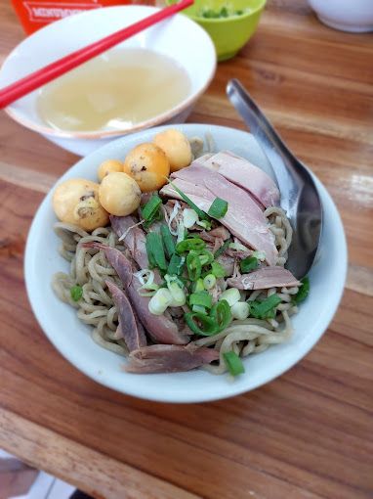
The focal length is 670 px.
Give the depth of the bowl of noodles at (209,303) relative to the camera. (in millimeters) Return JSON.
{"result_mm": 351}

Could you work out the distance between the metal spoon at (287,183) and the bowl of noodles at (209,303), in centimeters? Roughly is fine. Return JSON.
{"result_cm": 11}

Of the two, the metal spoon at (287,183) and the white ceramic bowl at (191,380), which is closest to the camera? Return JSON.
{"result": "white ceramic bowl"}

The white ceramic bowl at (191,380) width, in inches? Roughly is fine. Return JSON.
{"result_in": 7}

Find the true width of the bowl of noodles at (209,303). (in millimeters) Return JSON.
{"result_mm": 175}

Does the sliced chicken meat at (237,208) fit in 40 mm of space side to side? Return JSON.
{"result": true}

